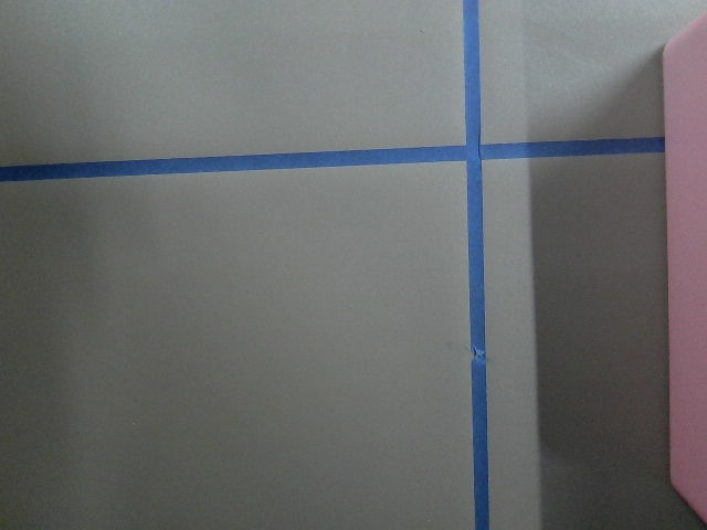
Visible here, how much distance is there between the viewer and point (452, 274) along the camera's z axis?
1.115 ft

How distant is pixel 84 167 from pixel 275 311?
159mm

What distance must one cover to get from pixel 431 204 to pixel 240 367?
16.8 cm

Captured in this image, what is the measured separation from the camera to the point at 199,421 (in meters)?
0.352

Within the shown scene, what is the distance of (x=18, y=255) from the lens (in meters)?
0.346

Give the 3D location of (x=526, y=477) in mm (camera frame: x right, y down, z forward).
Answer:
(117, 142, 348)

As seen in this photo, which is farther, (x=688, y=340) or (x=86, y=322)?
(x=86, y=322)

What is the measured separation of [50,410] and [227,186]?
0.198 metres

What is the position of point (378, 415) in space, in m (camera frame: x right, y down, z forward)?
(0.016, 0.100, 0.348)

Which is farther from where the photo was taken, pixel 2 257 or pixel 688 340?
pixel 2 257

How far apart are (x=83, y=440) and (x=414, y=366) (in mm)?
234

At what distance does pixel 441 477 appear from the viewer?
350 mm

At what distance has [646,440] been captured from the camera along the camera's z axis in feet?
1.129

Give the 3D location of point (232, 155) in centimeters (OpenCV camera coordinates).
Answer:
(-8.0, -7.4, 33.8)

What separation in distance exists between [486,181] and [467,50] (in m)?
0.084

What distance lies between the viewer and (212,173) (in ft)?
1.113

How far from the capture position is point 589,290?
33.8cm

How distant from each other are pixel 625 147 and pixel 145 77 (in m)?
0.315

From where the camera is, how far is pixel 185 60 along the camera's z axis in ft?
1.096

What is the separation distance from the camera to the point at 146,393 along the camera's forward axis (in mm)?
351
